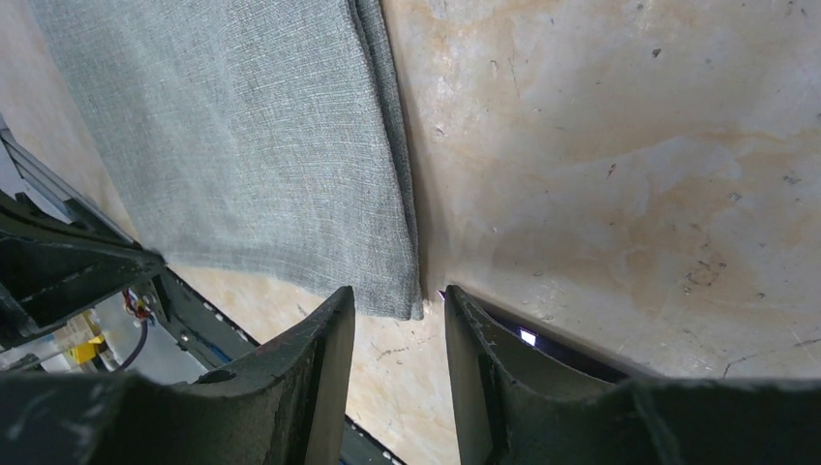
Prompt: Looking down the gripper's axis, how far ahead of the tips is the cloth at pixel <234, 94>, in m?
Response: 0.093 metres

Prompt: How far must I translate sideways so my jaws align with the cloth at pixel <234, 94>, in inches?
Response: Left by 3.0 inches

